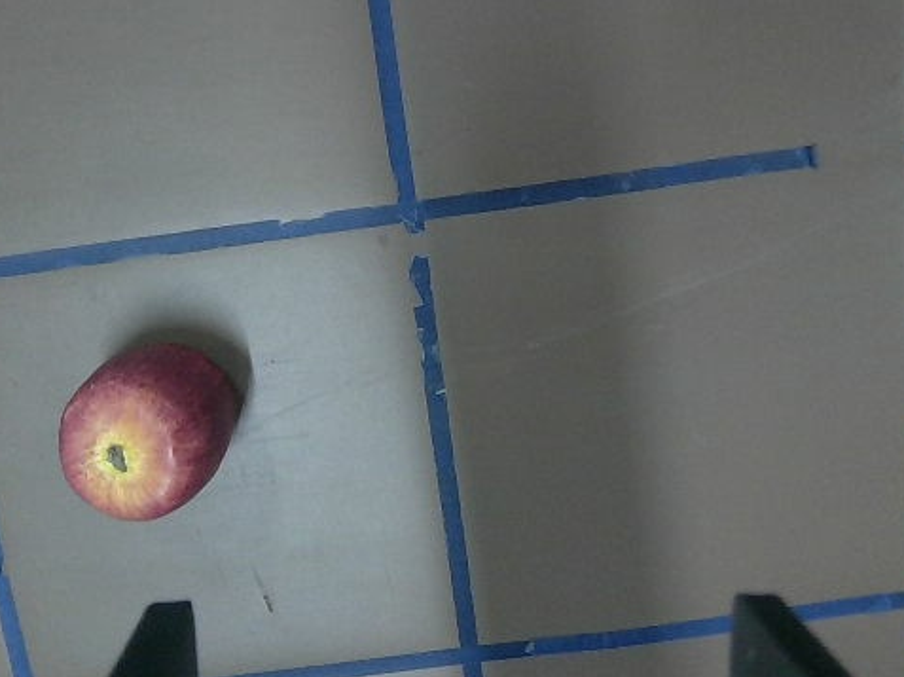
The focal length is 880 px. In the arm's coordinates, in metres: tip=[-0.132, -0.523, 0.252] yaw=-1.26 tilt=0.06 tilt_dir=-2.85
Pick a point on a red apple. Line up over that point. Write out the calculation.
Red apple: at (146, 425)
Where the gripper would land: (419, 319)
Offset right in the image ≈ -0.119 m
Offset up in the image ≈ -0.031 m
Image right, in the arm's axes = (cos(yaw), sin(yaw)) = (cos(-1.26), sin(-1.26)) = (0.306, -0.952)
Image up, in the arm's axes = (-sin(yaw), cos(yaw)) = (0.952, 0.306)
Move = offset right × image right + offset up × image up = -0.119 × (0.306, -0.952) + (-0.031) × (0.952, 0.306) = (-0.066, 0.104) m
Target = tip + move = (-0.132, -0.523) + (-0.066, 0.104) = (-0.198, -0.419) m
Length of the move = √((-0.066)² + 0.104²) = 0.123 m
Already lined up (within 0.02 m)? 0.123 ≥ 0.02, so no
